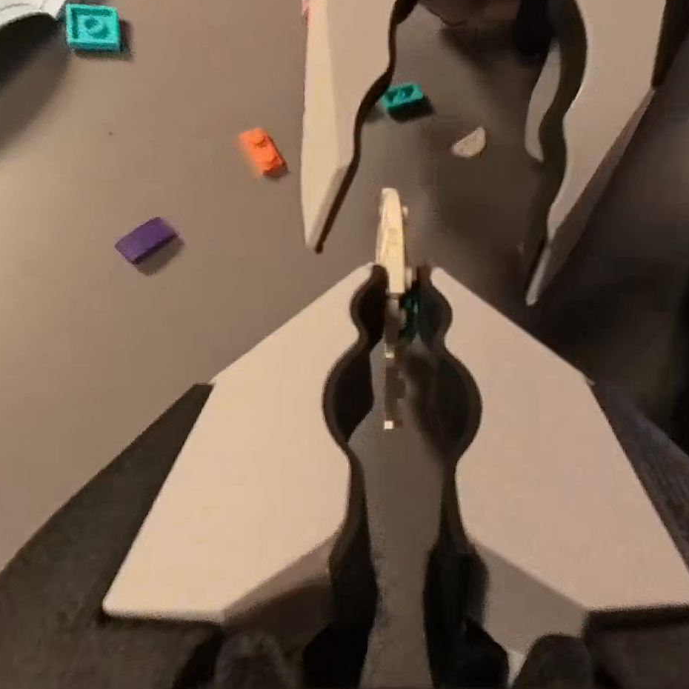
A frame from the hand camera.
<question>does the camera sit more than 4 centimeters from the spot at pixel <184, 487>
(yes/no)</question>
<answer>Yes</answer>
